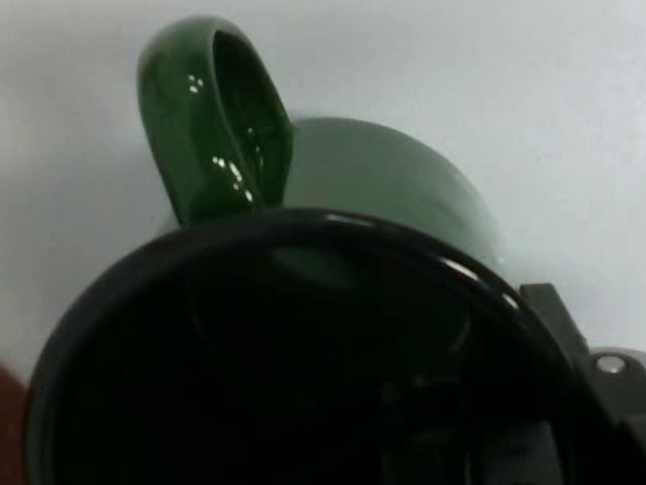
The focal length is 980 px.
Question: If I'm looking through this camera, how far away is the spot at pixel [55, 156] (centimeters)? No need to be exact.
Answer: Depth: 24 centimeters.

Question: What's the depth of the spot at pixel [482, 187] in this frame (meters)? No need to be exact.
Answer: That's 0.24 meters.

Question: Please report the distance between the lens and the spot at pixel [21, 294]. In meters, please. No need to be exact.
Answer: Close to 0.25 meters.

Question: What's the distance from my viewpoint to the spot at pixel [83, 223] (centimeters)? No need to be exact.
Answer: That's 24 centimeters.

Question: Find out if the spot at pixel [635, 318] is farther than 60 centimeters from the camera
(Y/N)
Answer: N

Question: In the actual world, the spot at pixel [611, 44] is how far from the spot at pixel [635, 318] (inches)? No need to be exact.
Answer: I get 3 inches.

